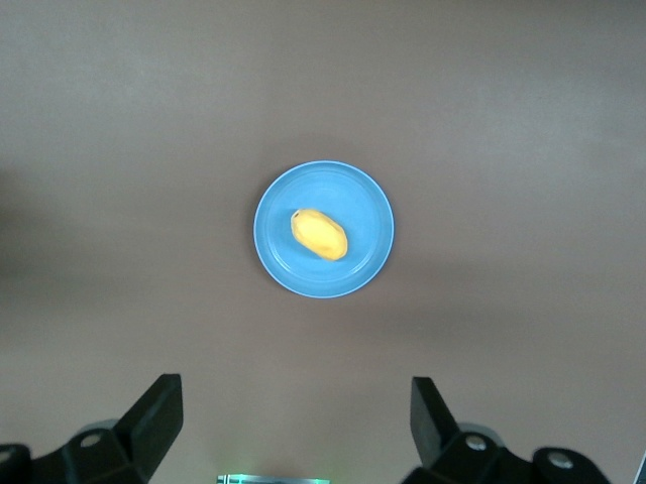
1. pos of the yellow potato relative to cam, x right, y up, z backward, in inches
(-0.5, 0.7, -20.3)
